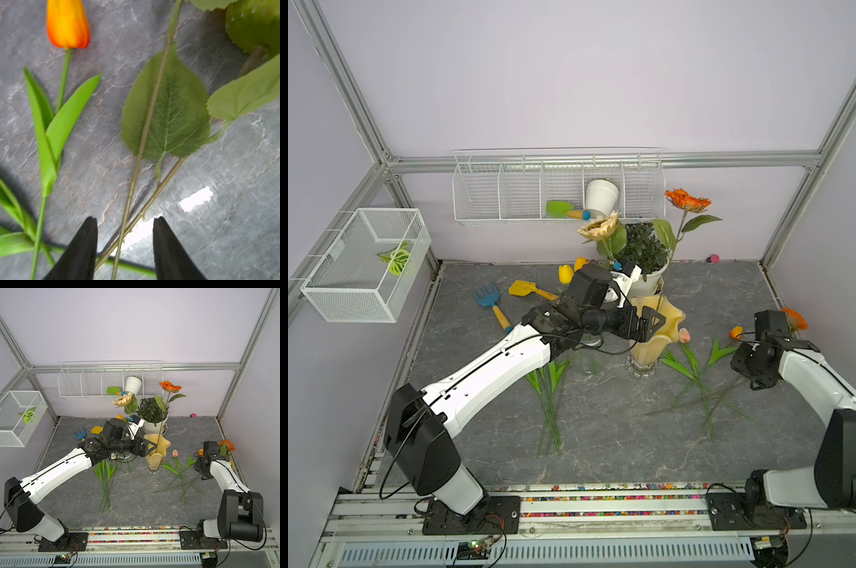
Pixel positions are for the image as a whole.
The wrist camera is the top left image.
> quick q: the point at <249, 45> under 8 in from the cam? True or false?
true
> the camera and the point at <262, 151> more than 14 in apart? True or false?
false
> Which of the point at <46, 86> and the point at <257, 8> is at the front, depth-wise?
the point at <257, 8>
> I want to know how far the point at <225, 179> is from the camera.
6 in
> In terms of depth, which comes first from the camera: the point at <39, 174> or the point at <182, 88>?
the point at <182, 88>
